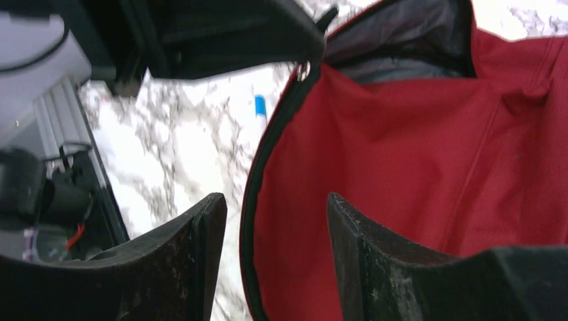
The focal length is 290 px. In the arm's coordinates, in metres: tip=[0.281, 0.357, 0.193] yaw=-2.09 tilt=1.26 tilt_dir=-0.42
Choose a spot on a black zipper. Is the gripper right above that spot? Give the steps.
Black zipper: pixel (297, 93)
Where the gripper would land: (333, 238)
Gap right in the image ≈ 0.013 m (as if seen from straight overhead; perspective puts the point's pixel left of the landing spot)
Gap up in the image ≈ 0.062 m
Image right, in the arm's axes = (cos(yaw), sin(yaw)) = (cos(-2.09), sin(-2.09)) = (-0.496, -0.868)
Image up, in the arm's axes = (-sin(yaw), cos(yaw)) = (0.868, -0.496)
Move = gap right · image right + gap up · image up = 0.013 · (-0.496, -0.868) + 0.062 · (0.868, -0.496) = (0.047, -0.042) m
Goal = tip + move = (0.281, 0.357) + (0.047, -0.042) = (0.328, 0.315) m
Distance to move = √(0.047² + (-0.042)²) = 0.063 m
Lined up (within 0.02 m)? 0.063 ≥ 0.02, so no
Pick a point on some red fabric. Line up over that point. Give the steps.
Red fabric: pixel (439, 152)
Where the gripper would land: (333, 238)
Gap right in the image ≈ 0.105 m
Gap up in the image ≈ 0.061 m
Image right, in the arm's axes = (cos(yaw), sin(yaw)) = (cos(-2.09), sin(-2.09)) = (-0.496, -0.868)
Image up, in the arm's axes = (-sin(yaw), cos(yaw)) = (0.868, -0.496)
Move = gap right · image right + gap up · image up = 0.105 · (-0.496, -0.868) + 0.061 · (0.868, -0.496) = (0.001, -0.121) m
Goal = tip + move = (0.281, 0.357) + (0.001, -0.121) = (0.282, 0.236) m
Distance to move = √(0.001² + (-0.121)²) = 0.121 m
Lined up before moving (within 0.02 m)? 0.121 ≥ 0.02, so no
